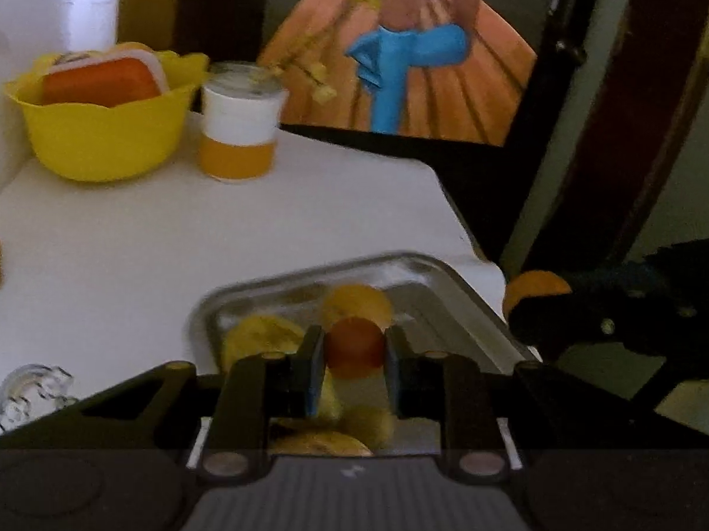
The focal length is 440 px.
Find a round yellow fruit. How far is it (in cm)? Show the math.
Pixel: (368, 302)
Endpoints: (322, 306), (392, 307)
Span in pixels = √((392 − 322)² + (307 − 306)²) = 70 px
Actual span ≈ 4.4 cm
Distance from the camera = focal length × actual span ÷ span in pixels = 440 × 4.4 ÷ 70 = 27.7 cm
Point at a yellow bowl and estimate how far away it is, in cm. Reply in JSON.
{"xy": [86, 143], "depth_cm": 31.5}
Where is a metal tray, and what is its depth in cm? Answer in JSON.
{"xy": [439, 313], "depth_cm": 32.1}
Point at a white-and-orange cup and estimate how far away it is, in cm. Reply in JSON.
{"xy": [243, 100], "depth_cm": 37.5}
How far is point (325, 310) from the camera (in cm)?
27.2
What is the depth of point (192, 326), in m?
0.259
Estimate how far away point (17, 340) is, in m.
0.214
